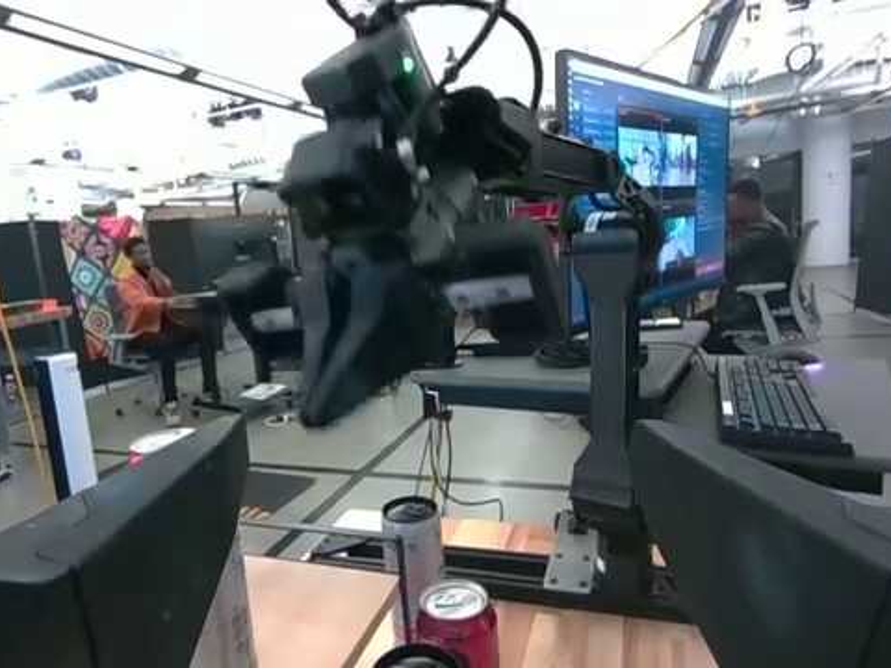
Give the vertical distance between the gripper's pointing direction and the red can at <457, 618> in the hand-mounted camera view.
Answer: 11.8 inches down
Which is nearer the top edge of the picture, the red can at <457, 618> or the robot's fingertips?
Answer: the robot's fingertips
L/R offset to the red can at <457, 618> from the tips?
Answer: 1.7 inches to the right
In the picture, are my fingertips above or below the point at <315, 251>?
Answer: below
